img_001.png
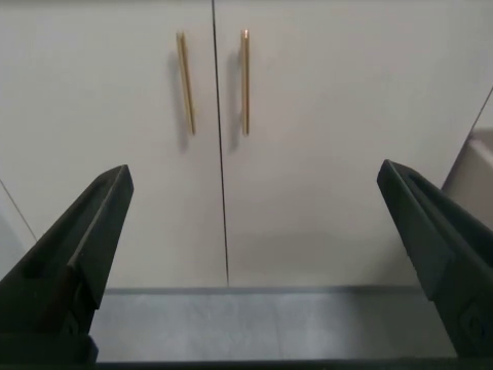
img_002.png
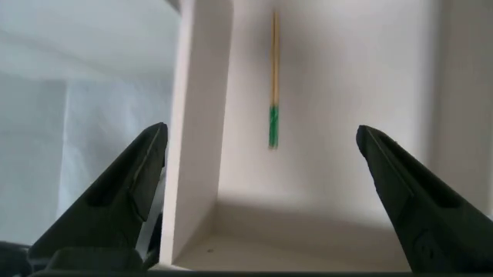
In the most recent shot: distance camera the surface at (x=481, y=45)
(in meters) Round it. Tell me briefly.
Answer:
Roughly 0.28 metres.
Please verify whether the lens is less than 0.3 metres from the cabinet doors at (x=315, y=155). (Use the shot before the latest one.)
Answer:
No
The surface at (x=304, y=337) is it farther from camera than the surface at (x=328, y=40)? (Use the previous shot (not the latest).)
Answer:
Yes
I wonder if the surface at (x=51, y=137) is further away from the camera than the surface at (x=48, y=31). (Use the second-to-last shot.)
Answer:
Yes
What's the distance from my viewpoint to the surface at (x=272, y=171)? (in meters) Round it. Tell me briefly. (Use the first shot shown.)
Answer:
Roughly 0.55 metres from the viewpoint.
